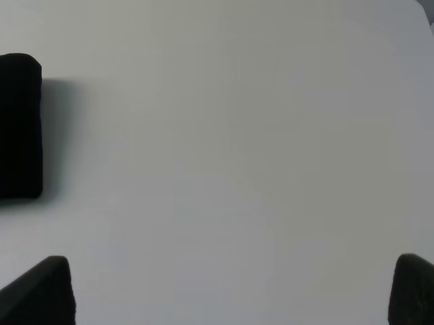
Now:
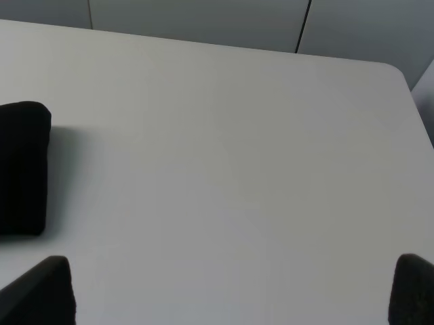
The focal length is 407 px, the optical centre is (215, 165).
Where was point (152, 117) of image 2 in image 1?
[150, 66]
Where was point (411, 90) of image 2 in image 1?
[431, 24]
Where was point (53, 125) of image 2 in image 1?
[44, 78]
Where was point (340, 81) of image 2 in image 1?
[356, 19]
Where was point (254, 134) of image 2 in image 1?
[261, 82]
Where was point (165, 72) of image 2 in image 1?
[163, 13]
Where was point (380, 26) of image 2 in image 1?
out of view
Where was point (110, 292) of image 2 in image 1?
[114, 256]
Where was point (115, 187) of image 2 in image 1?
[114, 145]
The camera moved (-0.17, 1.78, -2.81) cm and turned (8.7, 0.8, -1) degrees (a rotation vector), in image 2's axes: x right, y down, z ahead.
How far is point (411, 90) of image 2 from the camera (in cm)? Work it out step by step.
Same point in image 1: (431, 24)
Lens distortion: small
With the camera's turn undone = (431, 24) rotated by (-8.7, -0.8, 1) degrees = (417, 94)
Shift in x = 417 − 411 = 6 px, too small to triangulate
Estimated depth ≈ 81.0 cm
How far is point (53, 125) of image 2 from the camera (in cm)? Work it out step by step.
Same point in image 1: (44, 78)
Lens distortion: small
With the camera's turn undone = (44, 78) rotated by (-8.7, -0.8, 1) degrees = (42, 138)
Shift in y = 138 − 125 = 13 px
Pixels from centre = 138 − 165 = -27 px
Depth = (focal length × move down − pixels from centre × move ahead) / shift = (407 × 1.78 − (-27) × (-2.81)) / 13 = (724.46 − 75.87) / 13 = 648.59 / 13 = 49.9 cm
